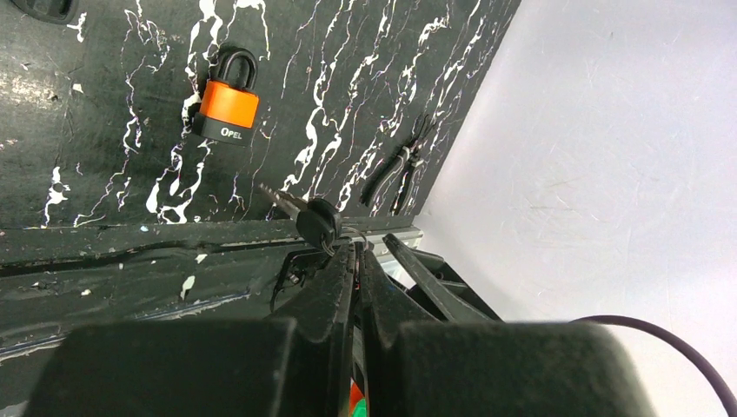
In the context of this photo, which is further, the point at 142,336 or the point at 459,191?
the point at 459,191

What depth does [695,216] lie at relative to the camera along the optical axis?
0.53 metres

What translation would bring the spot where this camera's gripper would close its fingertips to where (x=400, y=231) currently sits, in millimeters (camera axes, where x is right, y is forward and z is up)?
(75, 565, -19)

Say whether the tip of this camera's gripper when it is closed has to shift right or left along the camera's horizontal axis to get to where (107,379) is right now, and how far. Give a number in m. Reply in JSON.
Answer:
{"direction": "left", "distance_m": 0.019}

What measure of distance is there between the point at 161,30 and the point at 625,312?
69.9 cm

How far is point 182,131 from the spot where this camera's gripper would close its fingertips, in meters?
0.21

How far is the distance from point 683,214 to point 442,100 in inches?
15.28

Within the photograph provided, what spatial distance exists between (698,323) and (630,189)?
8.28 inches

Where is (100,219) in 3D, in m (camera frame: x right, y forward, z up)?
(-0.190, 0.270, -0.005)

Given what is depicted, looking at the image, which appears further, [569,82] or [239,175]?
[569,82]

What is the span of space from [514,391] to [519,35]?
2.490ft

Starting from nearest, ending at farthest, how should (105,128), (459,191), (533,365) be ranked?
(533,365) → (105,128) → (459,191)

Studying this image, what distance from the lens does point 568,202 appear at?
0.62 metres

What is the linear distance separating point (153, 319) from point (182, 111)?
0.20 meters

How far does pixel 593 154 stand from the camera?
1.976 feet

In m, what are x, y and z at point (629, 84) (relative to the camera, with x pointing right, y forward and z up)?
(0.416, 0.577, 0.198)

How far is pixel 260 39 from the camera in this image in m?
0.30

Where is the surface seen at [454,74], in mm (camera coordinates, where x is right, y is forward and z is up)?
(142, 576, 212)

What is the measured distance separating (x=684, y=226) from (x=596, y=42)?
1.035 ft

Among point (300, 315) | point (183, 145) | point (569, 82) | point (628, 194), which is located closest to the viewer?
point (300, 315)

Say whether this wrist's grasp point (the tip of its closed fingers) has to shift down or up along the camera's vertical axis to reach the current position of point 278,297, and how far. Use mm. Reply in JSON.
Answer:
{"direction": "down", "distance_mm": 93}

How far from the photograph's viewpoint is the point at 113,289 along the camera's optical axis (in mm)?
309

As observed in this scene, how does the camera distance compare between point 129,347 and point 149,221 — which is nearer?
point 129,347

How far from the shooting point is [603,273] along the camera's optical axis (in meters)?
0.60

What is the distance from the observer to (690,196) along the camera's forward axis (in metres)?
0.54

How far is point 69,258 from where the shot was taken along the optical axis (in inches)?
10.63

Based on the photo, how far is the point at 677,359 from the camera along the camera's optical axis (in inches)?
21.43
